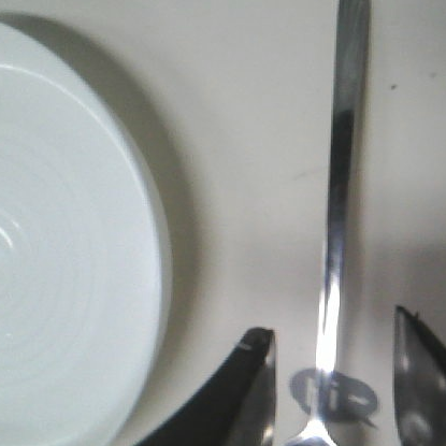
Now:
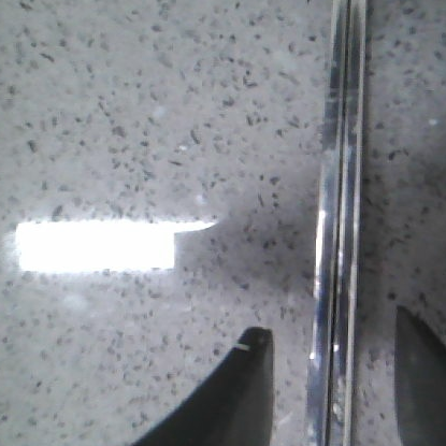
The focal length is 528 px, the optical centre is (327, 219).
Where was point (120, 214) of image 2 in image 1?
out of view
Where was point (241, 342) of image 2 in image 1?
on the gripper
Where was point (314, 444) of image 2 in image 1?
out of view
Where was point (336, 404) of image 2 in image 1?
out of view
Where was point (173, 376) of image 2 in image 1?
out of view
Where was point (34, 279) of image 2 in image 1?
out of view
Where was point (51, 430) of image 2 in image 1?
out of view
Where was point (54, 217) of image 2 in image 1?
out of view
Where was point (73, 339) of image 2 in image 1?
out of view
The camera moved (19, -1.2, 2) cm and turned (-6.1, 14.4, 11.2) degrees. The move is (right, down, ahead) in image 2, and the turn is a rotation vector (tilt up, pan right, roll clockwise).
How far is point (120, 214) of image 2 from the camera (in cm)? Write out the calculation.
Match in image 1: out of view, so can't triangulate
Estimated depth: about 15.2 cm
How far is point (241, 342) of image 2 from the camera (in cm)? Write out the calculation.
Match in image 1: it moves with the camera, so can't triangulate
Estimated depth: about 10.4 cm
